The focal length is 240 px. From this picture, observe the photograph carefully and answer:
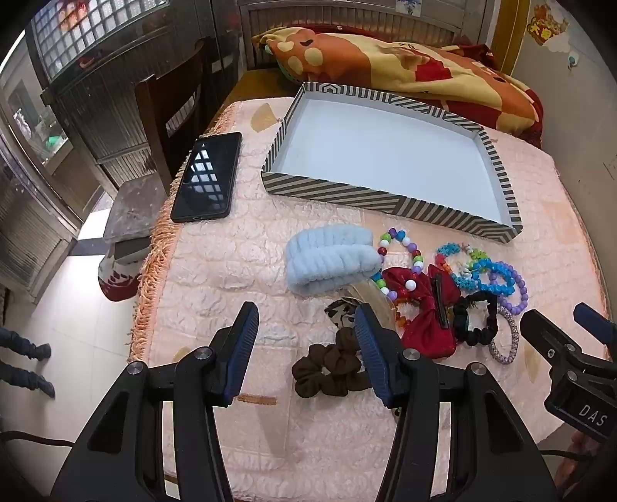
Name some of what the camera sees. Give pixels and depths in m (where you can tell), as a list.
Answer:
- light blue fluffy band (331, 263)
- brown scrunchie (328, 370): 0.160 m
- pink quilted cloth (231, 270): 0.219 m

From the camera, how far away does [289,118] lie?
0.968 ft

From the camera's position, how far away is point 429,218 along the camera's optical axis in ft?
0.770

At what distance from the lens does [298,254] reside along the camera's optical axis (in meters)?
0.191

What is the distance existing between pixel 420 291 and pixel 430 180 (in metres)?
0.167

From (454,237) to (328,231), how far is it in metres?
0.156

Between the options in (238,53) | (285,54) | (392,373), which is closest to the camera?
(392,373)

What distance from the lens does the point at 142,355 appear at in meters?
0.174

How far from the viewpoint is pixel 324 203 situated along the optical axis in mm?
256

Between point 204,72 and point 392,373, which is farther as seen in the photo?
point 204,72

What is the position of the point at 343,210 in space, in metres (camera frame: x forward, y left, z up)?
(0.250, -0.041, 0.045)

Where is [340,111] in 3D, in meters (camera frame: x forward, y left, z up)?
(0.336, -0.058, 0.229)

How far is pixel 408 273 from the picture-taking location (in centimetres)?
19.6

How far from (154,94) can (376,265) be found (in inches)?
15.72

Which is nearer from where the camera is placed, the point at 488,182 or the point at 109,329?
the point at 488,182

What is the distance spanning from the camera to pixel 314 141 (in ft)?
0.995

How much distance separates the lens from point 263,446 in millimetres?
145

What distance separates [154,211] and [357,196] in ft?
2.046
